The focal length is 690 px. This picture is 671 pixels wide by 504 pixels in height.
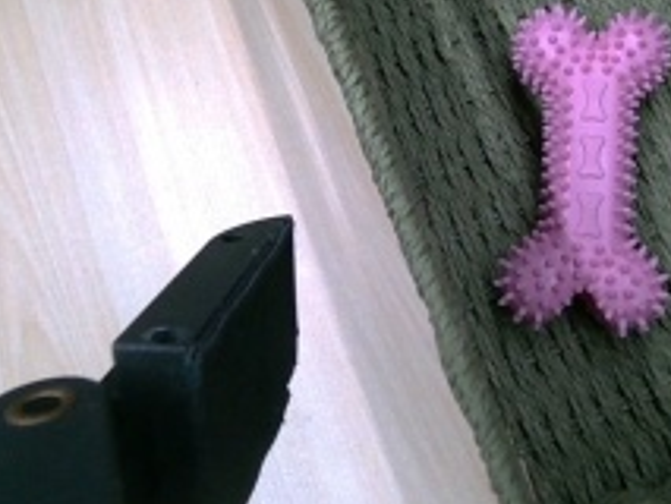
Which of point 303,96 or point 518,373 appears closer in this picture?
point 518,373

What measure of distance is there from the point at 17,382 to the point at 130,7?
0.169 meters

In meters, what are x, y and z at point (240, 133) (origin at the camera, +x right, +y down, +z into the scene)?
(-0.039, -0.050, 0.297)

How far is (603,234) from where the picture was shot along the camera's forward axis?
0.718 feet

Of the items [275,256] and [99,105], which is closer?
[275,256]

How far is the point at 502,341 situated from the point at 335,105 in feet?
0.390

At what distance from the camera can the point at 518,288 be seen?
0.223 m

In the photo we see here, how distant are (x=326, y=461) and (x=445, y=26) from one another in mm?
179

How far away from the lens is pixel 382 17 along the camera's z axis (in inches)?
11.15

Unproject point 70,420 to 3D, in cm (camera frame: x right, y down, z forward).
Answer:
(-2.4, 1.5, 6.8)

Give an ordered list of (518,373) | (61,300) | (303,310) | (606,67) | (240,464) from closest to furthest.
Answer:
(240,464)
(606,67)
(518,373)
(303,310)
(61,300)

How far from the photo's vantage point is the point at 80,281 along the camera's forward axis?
0.306m

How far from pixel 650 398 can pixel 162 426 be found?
21.1cm

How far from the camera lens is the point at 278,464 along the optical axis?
27.2 centimetres

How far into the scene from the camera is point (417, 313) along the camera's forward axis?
26.6cm

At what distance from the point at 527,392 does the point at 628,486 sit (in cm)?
4.7

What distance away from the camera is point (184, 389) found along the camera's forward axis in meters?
0.071

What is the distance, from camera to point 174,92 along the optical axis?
0.309 m

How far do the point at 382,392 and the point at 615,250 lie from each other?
0.103 m

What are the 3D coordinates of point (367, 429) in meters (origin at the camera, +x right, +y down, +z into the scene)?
(0.013, 0.067, 0.265)

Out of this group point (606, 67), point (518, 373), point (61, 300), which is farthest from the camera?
point (61, 300)

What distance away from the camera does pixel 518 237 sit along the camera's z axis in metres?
0.256

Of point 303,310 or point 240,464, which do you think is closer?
point 240,464
